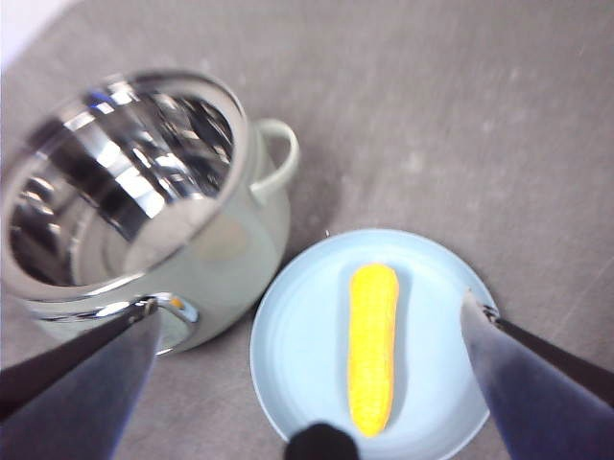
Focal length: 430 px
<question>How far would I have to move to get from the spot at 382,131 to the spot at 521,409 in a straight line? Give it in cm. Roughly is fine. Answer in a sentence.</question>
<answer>The Euclidean distance from the spot at 382,131 to the spot at 521,409 measures 43 cm.</answer>
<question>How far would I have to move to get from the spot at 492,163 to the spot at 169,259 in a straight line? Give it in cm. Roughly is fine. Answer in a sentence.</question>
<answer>The Euclidean distance from the spot at 492,163 to the spot at 169,259 measures 32 cm.</answer>
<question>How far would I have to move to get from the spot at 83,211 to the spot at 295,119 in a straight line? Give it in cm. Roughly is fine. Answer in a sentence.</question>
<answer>The Euclidean distance from the spot at 83,211 to the spot at 295,119 measures 26 cm.</answer>
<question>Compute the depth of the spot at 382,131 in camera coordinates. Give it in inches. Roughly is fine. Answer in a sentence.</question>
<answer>Looking through the camera, the spot at 382,131 is about 20 in away.</answer>
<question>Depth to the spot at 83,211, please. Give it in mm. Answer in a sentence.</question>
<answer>Relative to the camera, the spot at 83,211 sits at a depth of 416 mm.</answer>
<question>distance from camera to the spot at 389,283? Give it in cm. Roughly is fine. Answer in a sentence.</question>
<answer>From where the picture was taken, the spot at 389,283 is about 35 cm away.</answer>
